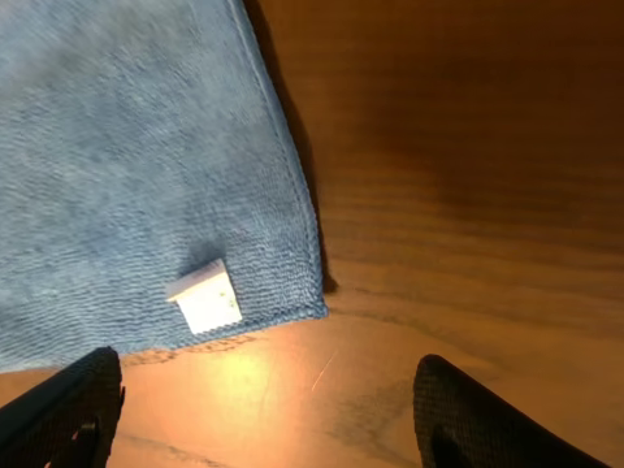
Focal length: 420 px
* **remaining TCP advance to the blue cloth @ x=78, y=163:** 7.9cm.
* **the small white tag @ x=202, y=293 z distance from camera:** 15.5cm.
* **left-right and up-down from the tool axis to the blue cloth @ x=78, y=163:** 7.0cm to the left, then 3.0cm up.
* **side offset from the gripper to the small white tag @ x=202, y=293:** 2.4cm to the left.
